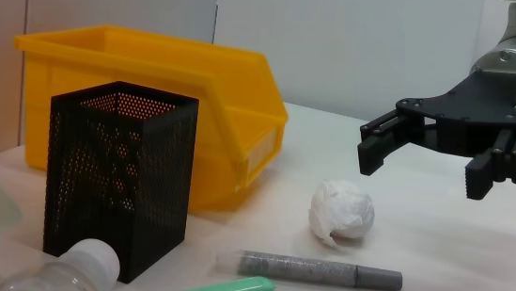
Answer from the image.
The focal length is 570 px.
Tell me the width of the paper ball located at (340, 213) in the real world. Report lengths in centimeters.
5.3 cm
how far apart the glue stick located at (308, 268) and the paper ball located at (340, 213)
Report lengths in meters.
0.060 m
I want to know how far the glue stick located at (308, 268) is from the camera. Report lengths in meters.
0.398 m
